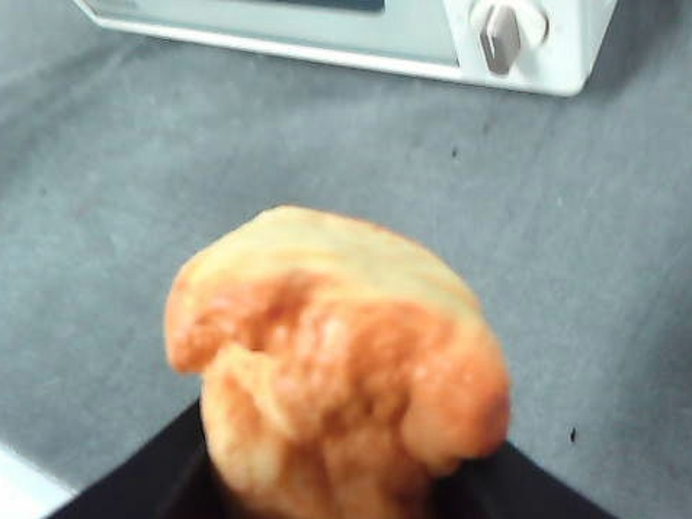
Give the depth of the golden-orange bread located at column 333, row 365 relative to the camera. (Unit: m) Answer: I'd say 0.076 m.
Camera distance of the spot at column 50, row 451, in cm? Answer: The depth is 38.6 cm.
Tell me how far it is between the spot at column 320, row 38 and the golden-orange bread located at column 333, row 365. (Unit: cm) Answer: That's roughly 35.3 cm.
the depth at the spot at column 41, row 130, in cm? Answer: The spot at column 41, row 130 sits about 50.1 cm away.
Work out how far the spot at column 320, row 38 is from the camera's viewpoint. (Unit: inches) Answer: It's roughly 15.6 in from the lens.
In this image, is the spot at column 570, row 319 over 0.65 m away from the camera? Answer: No.
